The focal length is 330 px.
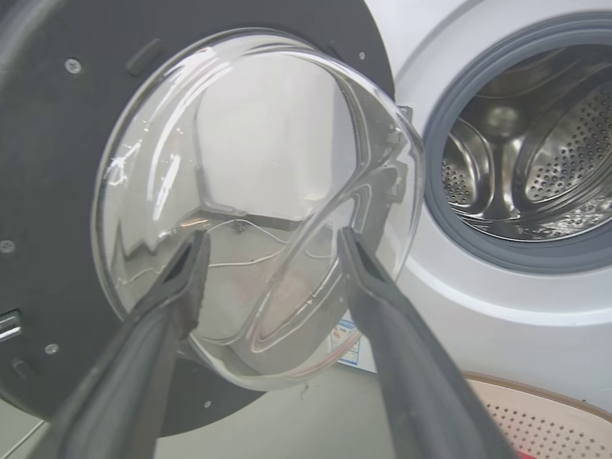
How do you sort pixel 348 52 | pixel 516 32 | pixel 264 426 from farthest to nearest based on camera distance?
pixel 264 426 → pixel 516 32 → pixel 348 52

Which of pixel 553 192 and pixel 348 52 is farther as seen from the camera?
pixel 553 192

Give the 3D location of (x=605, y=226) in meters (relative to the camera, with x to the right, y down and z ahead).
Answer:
(0.435, -0.005, 0.491)

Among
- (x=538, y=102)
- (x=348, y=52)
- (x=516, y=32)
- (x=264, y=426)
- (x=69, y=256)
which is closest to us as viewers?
(x=69, y=256)

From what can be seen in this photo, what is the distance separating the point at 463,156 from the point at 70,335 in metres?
0.856

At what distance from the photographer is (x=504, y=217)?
33.40 inches

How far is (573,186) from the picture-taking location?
756mm

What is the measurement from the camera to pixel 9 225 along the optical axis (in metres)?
0.158

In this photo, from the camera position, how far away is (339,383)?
699 millimetres

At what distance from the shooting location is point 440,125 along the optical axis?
465 millimetres

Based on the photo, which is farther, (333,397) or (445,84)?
(333,397)

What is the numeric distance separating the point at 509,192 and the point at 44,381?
37.23 inches

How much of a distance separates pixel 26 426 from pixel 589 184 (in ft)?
4.151

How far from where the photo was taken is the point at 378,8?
0.404 metres

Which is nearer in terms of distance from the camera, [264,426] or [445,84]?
[445,84]

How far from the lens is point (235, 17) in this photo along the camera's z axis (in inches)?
8.61

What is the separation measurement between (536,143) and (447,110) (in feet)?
1.486

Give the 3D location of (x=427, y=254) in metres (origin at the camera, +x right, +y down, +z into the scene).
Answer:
(0.199, 0.042, 0.555)

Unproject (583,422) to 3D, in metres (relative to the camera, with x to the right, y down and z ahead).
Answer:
(0.412, 0.288, 0.500)

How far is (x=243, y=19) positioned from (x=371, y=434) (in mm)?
667

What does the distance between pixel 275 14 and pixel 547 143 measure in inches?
30.02

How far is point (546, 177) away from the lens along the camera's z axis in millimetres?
779

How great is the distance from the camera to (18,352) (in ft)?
0.573
